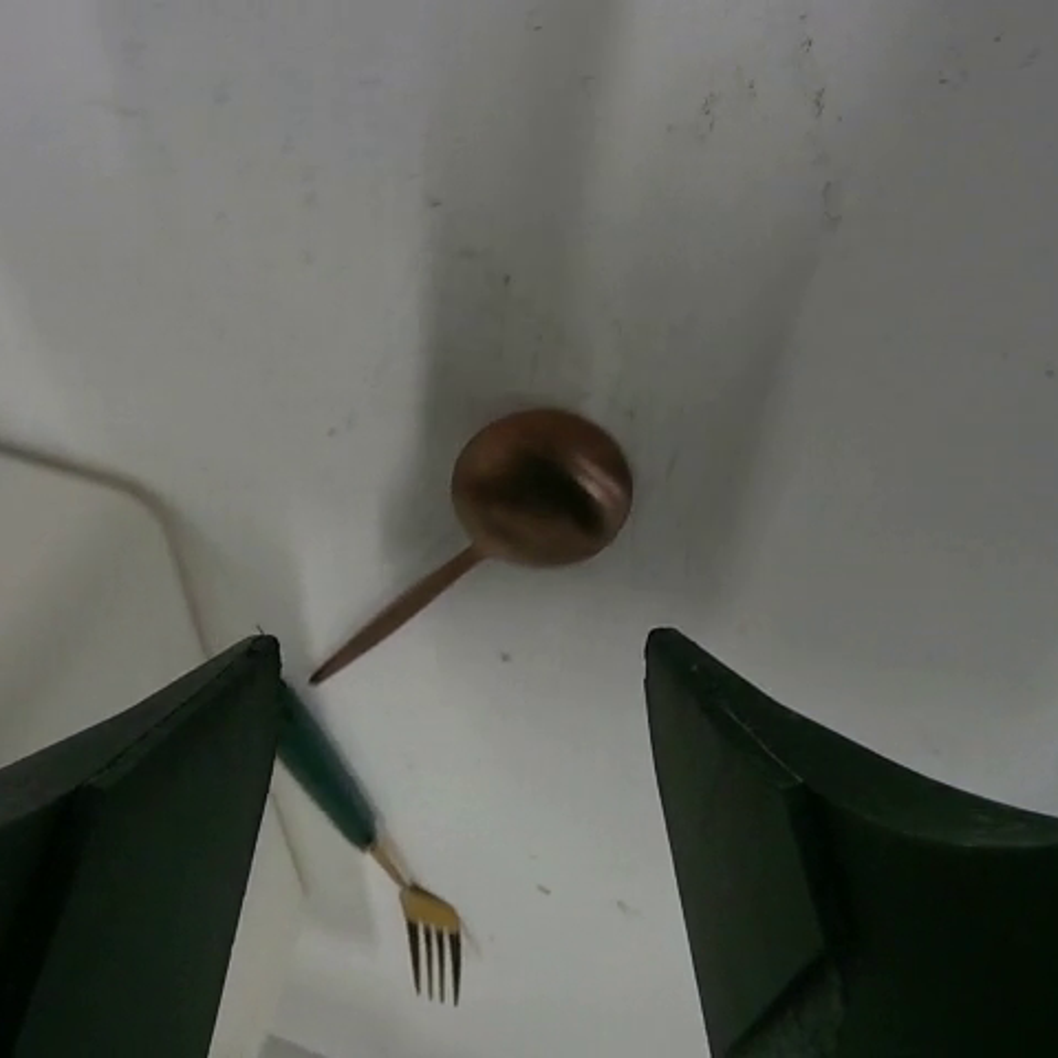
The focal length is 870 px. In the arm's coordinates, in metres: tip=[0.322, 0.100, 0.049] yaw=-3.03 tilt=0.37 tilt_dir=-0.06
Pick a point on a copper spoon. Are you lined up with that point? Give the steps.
Copper spoon: pixel (541, 483)
Where the gripper would land: (501, 569)
Offset right in the picture ≈ 0.007 m
Offset up in the picture ≈ 0.023 m
Picture right, in the arm's axes = (cos(yaw), sin(yaw)) = (cos(-3.03), sin(-3.03)) = (-0.994, -0.111)
Picture up, in the arm's axes = (-sin(yaw), cos(yaw)) = (0.111, -0.994)
Move = offset right × picture right + offset up × picture up = 0.007 × (-0.994, -0.111) + 0.023 × (0.111, -0.994) = (-0.004, -0.024) m
Goal = tip + move = (0.322, 0.100) + (-0.004, -0.024) = (0.318, 0.076) m
Distance to move = √((-0.004)² + (-0.024)²) = 0.024 m
Lined up (within 0.02 m)? 0.024 ≥ 0.02, so no
